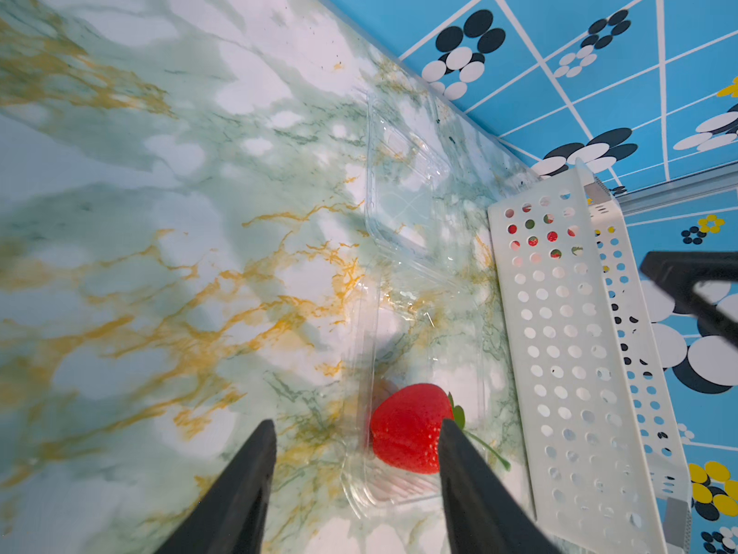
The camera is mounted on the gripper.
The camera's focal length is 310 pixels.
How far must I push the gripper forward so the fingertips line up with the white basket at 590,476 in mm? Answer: 75 millimetres
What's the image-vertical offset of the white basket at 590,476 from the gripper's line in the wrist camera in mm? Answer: 150 millimetres down
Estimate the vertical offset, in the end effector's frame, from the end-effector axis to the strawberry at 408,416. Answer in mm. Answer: 49 millimetres down
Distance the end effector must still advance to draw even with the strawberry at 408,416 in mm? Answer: 45 millimetres
